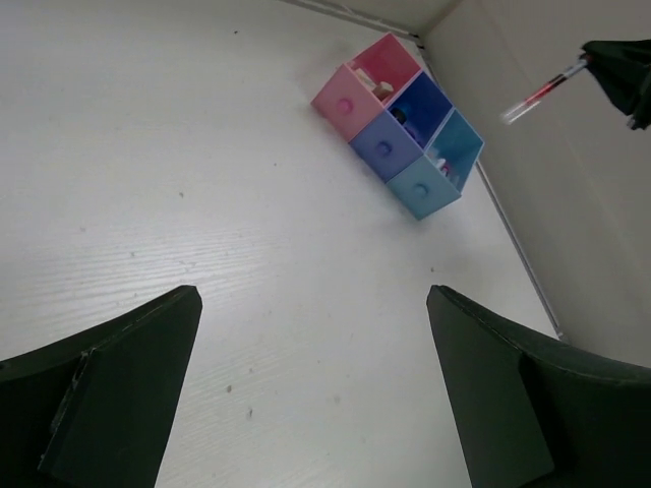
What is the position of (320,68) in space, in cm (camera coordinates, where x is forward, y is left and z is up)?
(57.1, 1.1, 26.1)

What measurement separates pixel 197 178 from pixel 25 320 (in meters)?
0.185

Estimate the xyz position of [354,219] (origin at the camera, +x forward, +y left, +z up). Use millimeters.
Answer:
(491, -32, 38)

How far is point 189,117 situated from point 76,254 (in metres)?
0.184

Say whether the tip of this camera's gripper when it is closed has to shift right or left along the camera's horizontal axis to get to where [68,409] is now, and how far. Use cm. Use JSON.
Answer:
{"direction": "left", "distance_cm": 4.3}

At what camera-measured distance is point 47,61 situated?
34.5 centimetres

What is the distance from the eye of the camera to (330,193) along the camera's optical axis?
0.484 m

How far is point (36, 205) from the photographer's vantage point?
0.975 ft

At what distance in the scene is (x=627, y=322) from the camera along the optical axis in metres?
0.656

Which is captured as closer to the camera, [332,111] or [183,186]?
[183,186]

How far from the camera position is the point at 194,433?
30.0 centimetres

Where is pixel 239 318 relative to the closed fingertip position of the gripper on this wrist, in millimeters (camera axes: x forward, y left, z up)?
(207, 74, -46)

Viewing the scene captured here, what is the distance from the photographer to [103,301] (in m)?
0.299

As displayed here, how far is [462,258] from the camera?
1.941ft

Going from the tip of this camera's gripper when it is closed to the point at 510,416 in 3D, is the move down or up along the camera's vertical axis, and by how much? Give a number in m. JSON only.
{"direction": "down", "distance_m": 0.019}

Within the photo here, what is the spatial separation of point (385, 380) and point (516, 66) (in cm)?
62.6

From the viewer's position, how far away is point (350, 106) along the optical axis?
0.503 m

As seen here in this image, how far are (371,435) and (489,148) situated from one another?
61.6 cm

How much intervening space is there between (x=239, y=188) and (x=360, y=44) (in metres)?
0.405

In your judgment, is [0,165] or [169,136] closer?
[0,165]

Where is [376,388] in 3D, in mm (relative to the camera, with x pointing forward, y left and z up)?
(413, -50, -145)

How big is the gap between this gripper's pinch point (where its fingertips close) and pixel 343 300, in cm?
28.6

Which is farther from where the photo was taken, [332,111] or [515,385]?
[332,111]

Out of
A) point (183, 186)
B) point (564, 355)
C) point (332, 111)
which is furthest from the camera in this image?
point (332, 111)

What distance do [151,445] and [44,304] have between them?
227 mm

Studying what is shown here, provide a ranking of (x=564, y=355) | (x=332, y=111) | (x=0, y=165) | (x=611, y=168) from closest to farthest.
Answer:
1. (x=564, y=355)
2. (x=0, y=165)
3. (x=332, y=111)
4. (x=611, y=168)

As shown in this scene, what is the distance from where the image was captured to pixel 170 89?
1.335ft
